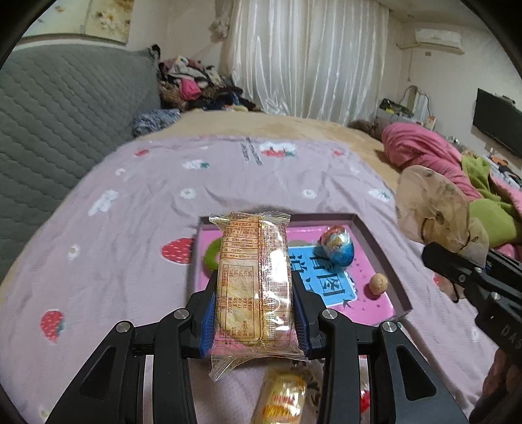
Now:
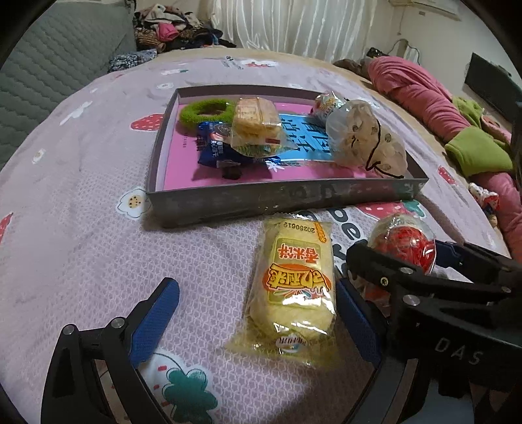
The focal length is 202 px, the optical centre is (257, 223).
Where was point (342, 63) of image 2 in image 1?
[356, 124]
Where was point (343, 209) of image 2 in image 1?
hidden
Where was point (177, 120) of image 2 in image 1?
[203, 258]
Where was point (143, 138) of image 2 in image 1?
[174, 274]
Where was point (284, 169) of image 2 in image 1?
hidden
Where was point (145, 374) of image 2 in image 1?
out of view
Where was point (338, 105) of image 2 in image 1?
[342, 246]
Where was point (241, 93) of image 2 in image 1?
hidden
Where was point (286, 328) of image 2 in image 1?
out of view
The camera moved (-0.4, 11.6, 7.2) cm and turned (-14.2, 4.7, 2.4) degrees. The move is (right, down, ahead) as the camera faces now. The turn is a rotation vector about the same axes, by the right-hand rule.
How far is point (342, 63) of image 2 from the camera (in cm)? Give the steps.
Same point in image 1: (356, 124)
Lens distortion: too large to triangulate
Depth by eye ~ 116.9 cm
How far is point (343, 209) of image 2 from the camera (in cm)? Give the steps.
Same point in image 1: hidden, so can't triangulate
Depth by eye ~ 17.1 cm
